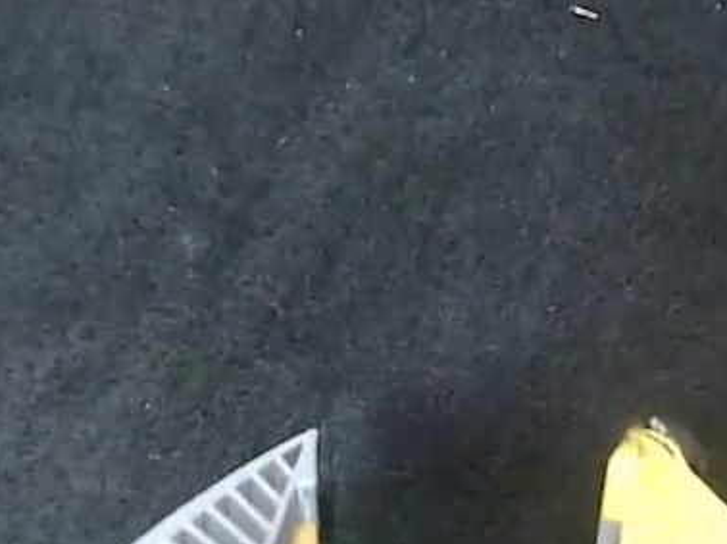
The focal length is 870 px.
Measured in 3D, the distance from the spot at column 691, row 210 to the black desk at column 164, row 164 is 3.2 in.
The camera's distance to the black desk at column 164, row 164 comes out to 5.4 in.
The distance separating the spot at column 720, row 418 and the spot at column 674, row 181 is roughly 1.5 in.
